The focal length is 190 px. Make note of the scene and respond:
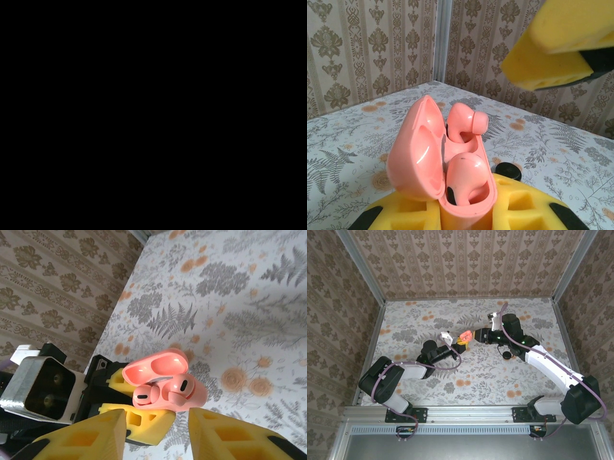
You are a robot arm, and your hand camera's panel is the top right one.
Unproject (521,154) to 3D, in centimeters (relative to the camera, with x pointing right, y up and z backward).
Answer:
(13.3, -8.9, -41.6)

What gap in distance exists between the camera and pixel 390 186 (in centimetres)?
29.8

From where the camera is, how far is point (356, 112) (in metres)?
0.483

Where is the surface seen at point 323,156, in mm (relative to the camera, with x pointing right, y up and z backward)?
(-250, -75, -333)

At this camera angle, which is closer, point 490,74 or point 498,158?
point 498,158

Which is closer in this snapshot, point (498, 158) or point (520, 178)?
point (520, 178)

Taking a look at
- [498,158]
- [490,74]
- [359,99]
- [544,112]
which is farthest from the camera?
[490,74]

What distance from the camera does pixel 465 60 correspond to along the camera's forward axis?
76.4cm

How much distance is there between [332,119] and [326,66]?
13.2 centimetres

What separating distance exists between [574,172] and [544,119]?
0.237m

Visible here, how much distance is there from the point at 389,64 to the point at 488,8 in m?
0.392

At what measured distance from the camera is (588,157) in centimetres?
44.1

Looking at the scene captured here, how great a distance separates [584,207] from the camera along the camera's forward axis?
12.24 inches

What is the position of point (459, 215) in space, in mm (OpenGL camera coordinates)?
(-1, -33, -62)

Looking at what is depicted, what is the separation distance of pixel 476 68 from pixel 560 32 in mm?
699

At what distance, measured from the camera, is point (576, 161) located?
1.390 feet

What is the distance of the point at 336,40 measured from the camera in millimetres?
454

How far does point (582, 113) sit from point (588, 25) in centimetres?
64.5

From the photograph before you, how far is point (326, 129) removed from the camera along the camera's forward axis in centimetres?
40.2

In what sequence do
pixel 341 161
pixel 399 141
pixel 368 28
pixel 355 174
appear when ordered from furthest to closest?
pixel 368 28 > pixel 341 161 > pixel 355 174 > pixel 399 141

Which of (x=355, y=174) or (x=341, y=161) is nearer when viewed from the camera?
(x=355, y=174)

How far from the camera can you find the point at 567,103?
620mm
